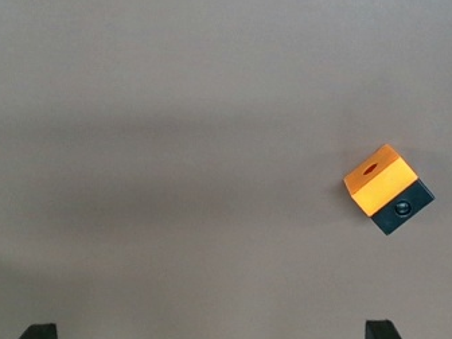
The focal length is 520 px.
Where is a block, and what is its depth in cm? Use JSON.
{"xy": [385, 187], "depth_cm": 58.5}
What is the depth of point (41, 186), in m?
0.681
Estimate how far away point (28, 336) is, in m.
0.141
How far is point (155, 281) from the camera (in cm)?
70.2
